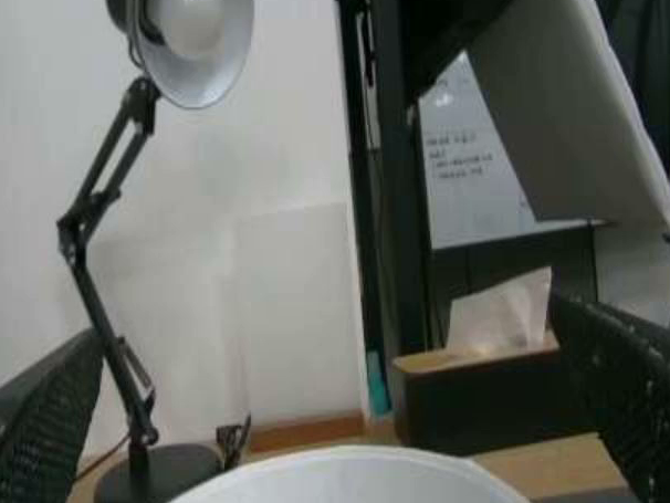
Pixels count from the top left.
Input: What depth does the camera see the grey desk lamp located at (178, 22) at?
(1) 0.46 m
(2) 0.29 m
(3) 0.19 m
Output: (1)
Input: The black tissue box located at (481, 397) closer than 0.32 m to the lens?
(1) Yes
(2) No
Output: (2)
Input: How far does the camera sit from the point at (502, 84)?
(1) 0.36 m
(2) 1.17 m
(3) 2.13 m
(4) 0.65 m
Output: (2)
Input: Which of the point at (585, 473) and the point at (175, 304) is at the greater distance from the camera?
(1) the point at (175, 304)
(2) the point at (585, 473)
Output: (1)
